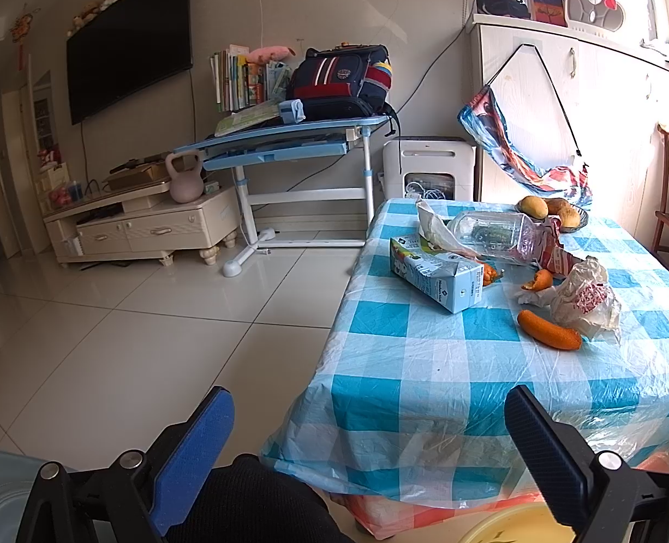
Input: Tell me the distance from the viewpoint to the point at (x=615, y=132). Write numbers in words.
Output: Ninety centimetres
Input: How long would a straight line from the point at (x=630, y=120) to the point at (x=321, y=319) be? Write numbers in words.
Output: One hundred forty-six centimetres
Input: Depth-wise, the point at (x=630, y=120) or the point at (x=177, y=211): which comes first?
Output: The point at (x=630, y=120)
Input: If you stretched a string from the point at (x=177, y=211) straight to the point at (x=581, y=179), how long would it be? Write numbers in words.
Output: One hundred seventy-one centimetres
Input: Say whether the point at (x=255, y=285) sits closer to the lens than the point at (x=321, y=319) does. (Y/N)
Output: N
